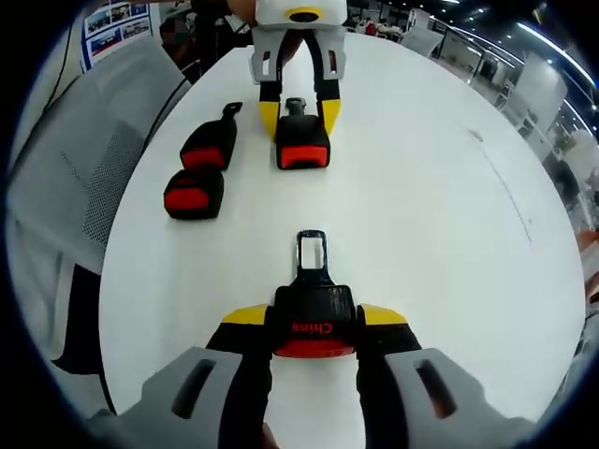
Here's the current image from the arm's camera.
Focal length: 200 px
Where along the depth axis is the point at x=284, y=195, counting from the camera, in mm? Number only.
177

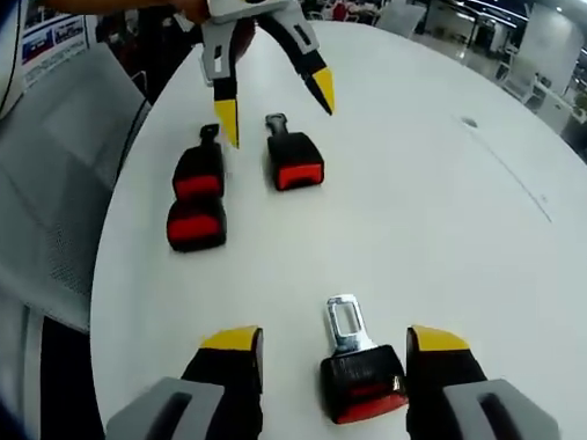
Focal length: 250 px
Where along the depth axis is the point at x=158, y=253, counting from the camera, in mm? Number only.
203

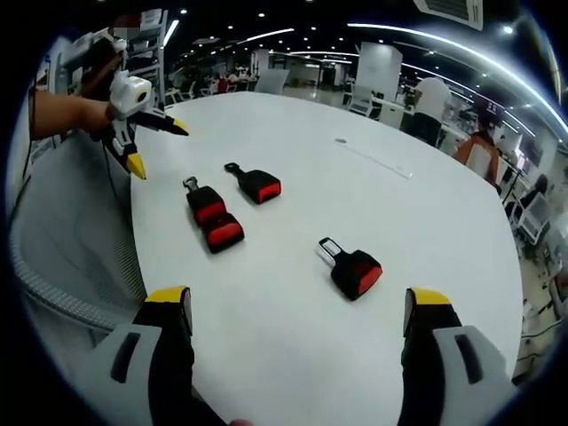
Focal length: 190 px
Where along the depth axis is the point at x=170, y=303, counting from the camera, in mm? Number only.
65

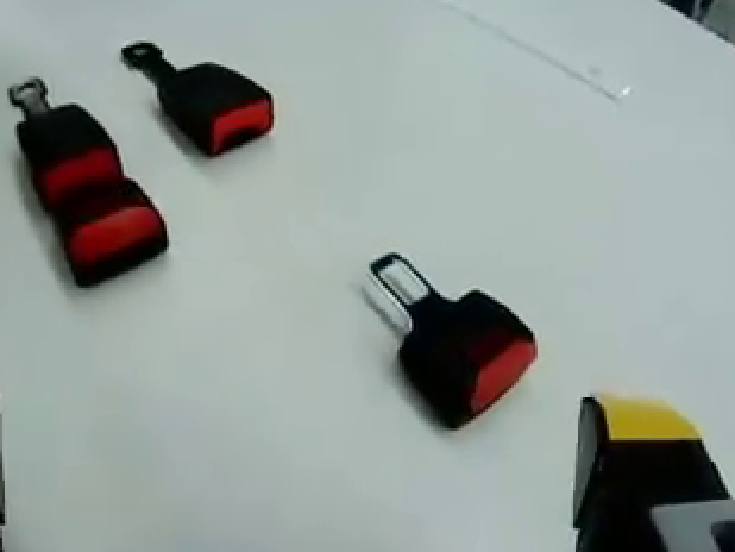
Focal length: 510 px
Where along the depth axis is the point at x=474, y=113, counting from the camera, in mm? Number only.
393

